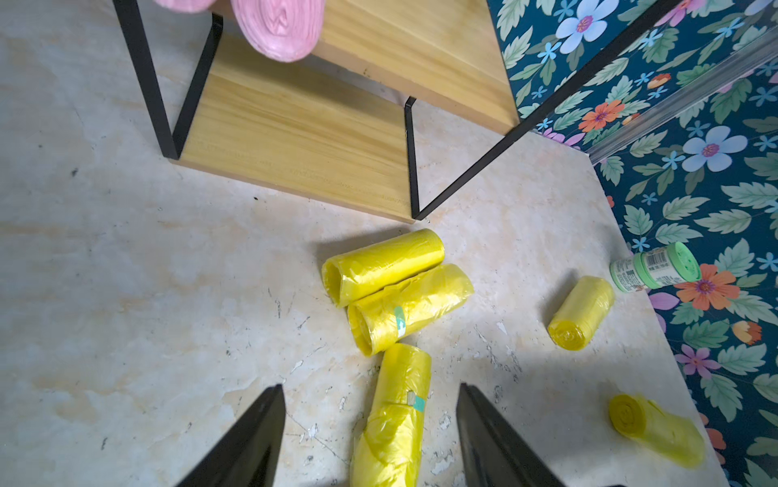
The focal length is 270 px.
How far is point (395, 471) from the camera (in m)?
0.217
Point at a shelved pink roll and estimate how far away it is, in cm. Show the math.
Position in the image: (279, 24)
Endpoints: (242, 31), (321, 31)
Apparent size = 321 - 242 = 79 px
True size ≈ 3.8 cm
Distance from the camera = focal length · true size / apparent size = 270 · 3.8 / 79 = 13.0 cm
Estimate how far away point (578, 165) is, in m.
0.685
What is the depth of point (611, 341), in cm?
47.9
